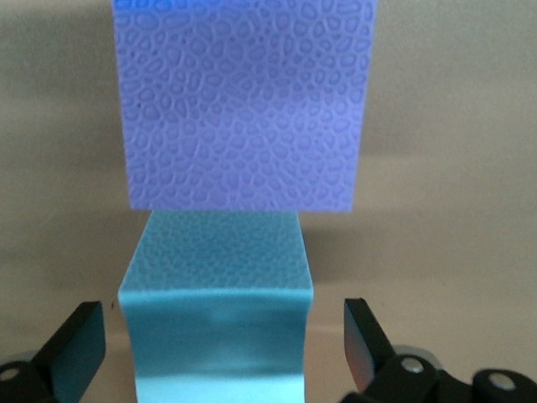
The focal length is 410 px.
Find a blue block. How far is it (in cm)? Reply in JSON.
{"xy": [214, 295], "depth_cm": 11.5}
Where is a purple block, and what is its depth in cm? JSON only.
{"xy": [243, 65], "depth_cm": 9.4}
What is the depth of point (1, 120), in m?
0.16
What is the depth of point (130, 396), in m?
0.22
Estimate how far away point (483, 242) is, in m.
0.18
